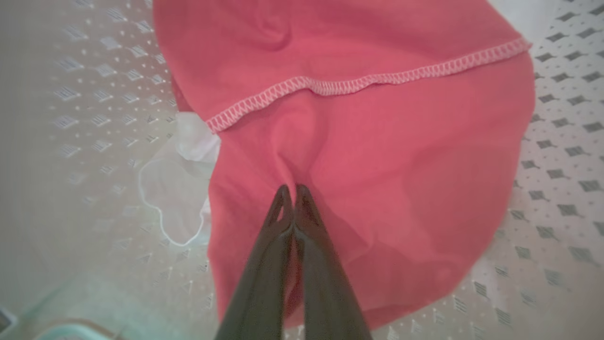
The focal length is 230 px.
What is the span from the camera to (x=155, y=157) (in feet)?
0.504

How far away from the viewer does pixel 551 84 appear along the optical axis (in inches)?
4.60

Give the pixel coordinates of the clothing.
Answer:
(377, 156)

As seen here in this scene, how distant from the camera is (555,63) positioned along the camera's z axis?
0.120 m
